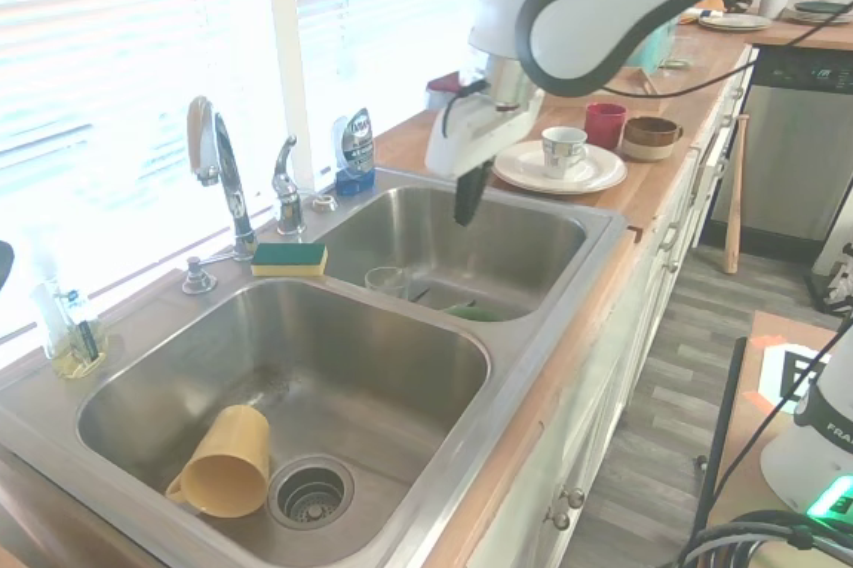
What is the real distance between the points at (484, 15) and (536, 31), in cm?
12.1
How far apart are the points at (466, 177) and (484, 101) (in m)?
0.10
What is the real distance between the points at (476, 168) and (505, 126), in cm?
5.7
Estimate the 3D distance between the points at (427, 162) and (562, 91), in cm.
16.7
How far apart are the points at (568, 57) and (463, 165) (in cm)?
18.0
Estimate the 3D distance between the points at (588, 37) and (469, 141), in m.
0.18
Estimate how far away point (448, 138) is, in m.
0.61
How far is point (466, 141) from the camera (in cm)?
62.2
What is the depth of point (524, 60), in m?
0.53
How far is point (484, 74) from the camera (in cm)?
61.6
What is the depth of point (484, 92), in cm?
62.5
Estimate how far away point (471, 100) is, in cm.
61.8
